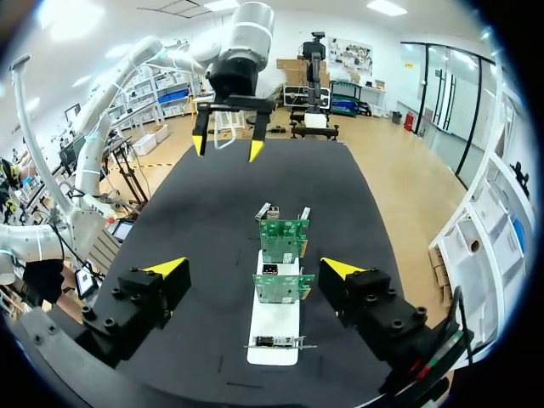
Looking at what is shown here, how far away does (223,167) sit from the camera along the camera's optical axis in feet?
1.946

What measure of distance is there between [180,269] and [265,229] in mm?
158

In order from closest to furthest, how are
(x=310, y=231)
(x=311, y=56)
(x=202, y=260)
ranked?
(x=202, y=260) < (x=310, y=231) < (x=311, y=56)

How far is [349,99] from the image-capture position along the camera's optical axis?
2942mm

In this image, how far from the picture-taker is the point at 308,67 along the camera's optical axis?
177.8cm

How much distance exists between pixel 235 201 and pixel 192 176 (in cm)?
20.7

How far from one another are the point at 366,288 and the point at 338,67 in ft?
14.107

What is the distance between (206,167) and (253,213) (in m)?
0.285

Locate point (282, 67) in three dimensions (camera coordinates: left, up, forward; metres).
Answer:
(-0.439, 2.568, 2.834)

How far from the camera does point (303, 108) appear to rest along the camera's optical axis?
9.718ft

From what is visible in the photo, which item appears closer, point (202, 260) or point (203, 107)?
point (203, 107)

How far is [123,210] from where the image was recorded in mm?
1561

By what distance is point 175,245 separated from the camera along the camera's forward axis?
37.4 centimetres

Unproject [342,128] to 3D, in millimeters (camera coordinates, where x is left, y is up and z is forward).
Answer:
(-1356, 1135, 2568)

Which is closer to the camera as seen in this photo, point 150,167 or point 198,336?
point 198,336

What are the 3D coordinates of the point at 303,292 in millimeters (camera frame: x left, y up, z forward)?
(-56, -126, 209)

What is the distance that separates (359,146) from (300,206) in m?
2.230

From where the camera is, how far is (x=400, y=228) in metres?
1.156

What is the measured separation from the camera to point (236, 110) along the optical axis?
0.293 metres

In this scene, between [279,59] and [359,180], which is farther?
[279,59]

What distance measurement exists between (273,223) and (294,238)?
0.044m

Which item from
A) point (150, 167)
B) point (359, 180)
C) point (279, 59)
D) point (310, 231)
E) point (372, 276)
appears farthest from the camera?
point (279, 59)

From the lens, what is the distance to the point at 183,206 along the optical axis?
46.9cm
